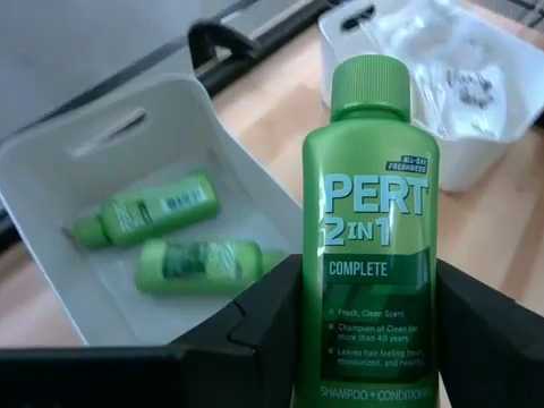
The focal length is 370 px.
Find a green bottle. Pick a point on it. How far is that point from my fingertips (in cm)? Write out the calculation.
Where the fingertips would meet: pixel (362, 271), depth ≈ 11.0 cm
Green bottle: pixel (373, 227), depth ≈ 8.5 cm
Forward = object depth - fingertip depth = 8.5 - 11.0 = -2.5 cm
Right of the fingertips ≈ 0.0 cm
Down from the fingertips ≈ -1.5 cm
Total distance = sqrt(forward^2 + right^2 + down^2) = sqrt((-2.5)^2 + 0.0^2 + (-1.5)^2) = 2.9 cm
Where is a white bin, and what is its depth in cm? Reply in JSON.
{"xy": [42, 181], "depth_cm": 23.9}
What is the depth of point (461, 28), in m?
0.32
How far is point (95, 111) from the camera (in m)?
0.24
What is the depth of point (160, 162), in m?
0.30
